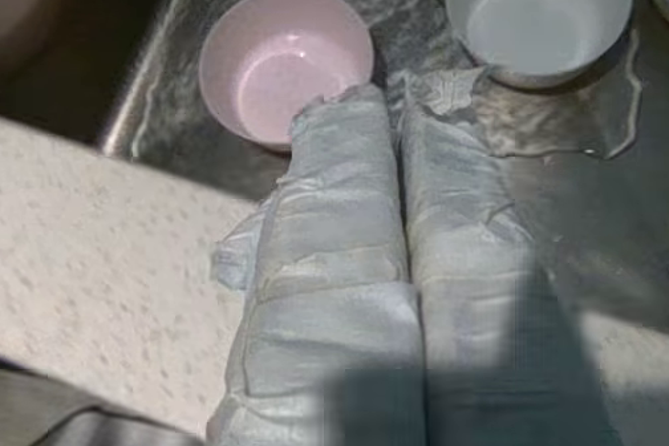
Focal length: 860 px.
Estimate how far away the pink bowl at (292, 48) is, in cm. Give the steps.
True size: about 12.4 cm
Edge pixels: (214, 116), (347, 2)
Apparent size = sqrt((347 - 214)^2 + (116 - 2)^2) = 175 px
Distance = focal length * true size / apparent size = 860 * 12.4 / 175 = 60.9 cm
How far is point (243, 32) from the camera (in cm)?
62.5
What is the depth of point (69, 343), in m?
0.34
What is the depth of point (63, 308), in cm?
34.8
